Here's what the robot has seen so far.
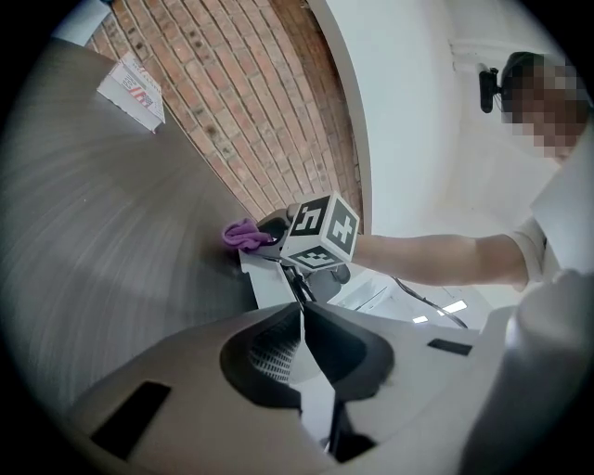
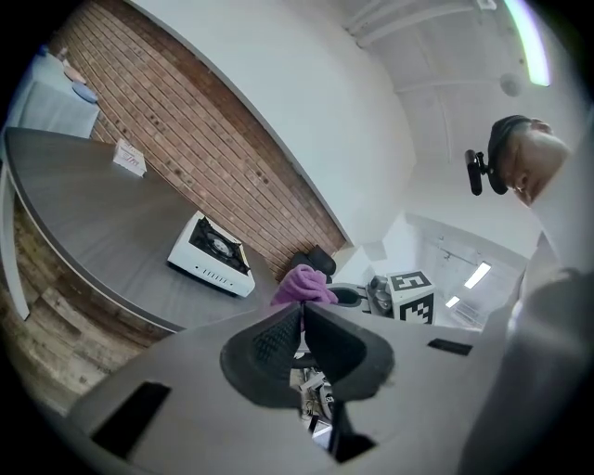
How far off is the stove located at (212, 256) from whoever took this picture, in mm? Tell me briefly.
The stove located at (212, 256) sits about 365 mm away.
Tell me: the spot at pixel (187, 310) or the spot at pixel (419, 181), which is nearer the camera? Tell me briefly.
Should be the spot at pixel (187, 310).
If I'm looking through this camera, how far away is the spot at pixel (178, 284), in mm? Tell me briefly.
Somewhere near 273 mm.
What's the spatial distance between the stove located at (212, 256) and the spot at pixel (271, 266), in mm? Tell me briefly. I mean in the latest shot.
I'd say 885 mm.
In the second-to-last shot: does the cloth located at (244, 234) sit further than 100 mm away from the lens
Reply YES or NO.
YES
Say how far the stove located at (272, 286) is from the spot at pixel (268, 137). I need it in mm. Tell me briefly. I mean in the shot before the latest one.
Somewhere around 583 mm.
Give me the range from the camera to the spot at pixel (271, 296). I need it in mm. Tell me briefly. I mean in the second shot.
Close to 636 mm.
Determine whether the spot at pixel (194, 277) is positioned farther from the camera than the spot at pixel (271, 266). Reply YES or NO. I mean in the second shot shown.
NO
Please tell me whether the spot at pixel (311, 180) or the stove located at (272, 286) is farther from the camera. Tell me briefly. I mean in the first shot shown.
The spot at pixel (311, 180) lies farther out.
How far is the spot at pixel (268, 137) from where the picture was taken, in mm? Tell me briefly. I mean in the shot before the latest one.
Approximately 517 mm.
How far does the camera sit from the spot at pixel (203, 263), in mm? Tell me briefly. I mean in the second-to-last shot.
Roughly 192 mm from the viewpoint.
